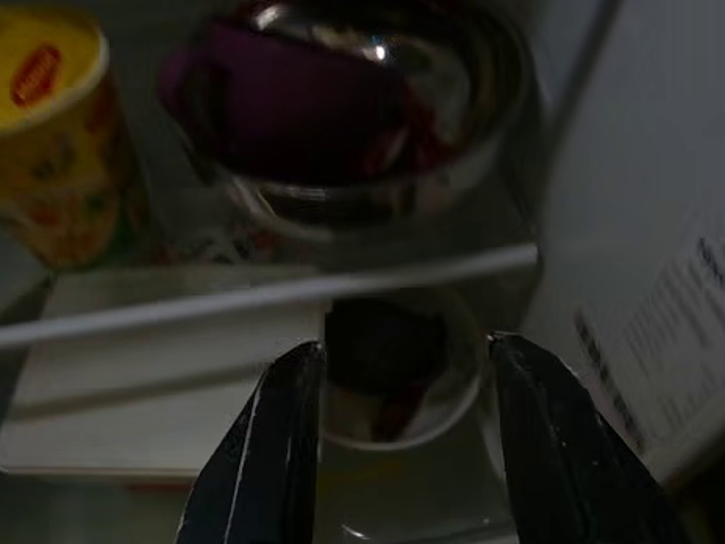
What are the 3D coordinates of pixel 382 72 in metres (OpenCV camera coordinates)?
(0.010, -0.100, 0.315)

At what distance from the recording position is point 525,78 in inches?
11.92

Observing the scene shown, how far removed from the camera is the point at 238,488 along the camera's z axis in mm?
75

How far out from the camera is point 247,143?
31.4 centimetres

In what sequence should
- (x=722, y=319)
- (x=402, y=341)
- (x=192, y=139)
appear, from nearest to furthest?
(x=722, y=319)
(x=192, y=139)
(x=402, y=341)

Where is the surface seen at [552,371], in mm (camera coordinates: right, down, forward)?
(27, 14, 92)

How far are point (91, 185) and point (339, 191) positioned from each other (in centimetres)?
12.2

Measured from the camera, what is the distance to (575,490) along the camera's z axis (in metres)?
0.07

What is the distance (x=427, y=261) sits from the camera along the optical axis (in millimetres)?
341

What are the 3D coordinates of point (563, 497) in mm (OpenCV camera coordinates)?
(23, 26, 75)

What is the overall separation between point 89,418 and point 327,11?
0.915 ft

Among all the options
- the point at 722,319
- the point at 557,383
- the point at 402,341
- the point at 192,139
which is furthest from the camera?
the point at 402,341

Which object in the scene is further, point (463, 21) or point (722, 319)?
point (463, 21)

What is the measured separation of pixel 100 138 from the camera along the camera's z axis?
0.958 ft

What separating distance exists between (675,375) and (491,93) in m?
0.17

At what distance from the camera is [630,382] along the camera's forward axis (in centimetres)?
25.5

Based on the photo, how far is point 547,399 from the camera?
8.6 cm

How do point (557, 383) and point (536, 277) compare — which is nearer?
point (557, 383)

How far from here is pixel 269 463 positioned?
0.257 feet

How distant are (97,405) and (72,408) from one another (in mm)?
16

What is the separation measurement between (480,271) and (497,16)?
5.17 inches

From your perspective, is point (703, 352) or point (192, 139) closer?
point (703, 352)

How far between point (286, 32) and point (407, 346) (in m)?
0.26
